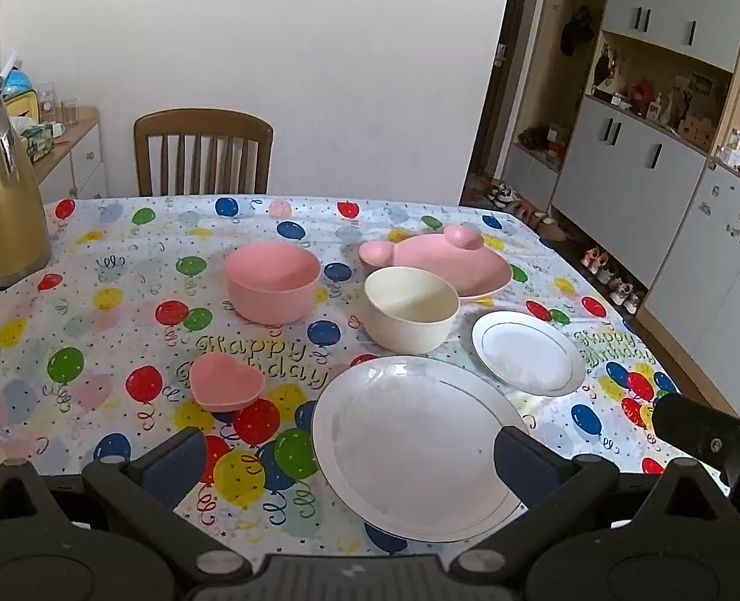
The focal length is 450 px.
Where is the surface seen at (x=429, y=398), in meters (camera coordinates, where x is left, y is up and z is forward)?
(-0.062, -0.100, 0.447)

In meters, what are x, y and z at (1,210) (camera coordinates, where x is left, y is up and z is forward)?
(0.479, 0.127, 0.429)

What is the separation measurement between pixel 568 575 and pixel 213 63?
1.453 meters

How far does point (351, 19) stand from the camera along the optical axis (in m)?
1.209

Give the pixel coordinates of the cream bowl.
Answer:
[410, 307]

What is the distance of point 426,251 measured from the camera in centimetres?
69.8

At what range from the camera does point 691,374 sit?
182.3 cm

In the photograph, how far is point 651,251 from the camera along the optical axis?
2.085 metres

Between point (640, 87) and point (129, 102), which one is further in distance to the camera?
point (640, 87)

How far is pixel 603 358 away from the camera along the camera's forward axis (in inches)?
22.69

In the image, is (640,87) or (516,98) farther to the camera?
(516,98)

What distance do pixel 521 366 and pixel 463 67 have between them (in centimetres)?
125.4

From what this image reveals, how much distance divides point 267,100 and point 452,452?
1257 millimetres

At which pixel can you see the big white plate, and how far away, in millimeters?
[416,446], 402 millimeters

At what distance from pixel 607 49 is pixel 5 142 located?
3055 mm

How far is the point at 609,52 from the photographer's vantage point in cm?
225.1

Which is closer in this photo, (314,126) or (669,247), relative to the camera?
(314,126)

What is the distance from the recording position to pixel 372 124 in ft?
4.743

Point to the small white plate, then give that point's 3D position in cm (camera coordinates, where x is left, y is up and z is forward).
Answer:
[527,358], at (-20.1, -7.2, 54.4)

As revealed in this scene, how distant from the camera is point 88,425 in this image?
0.353m
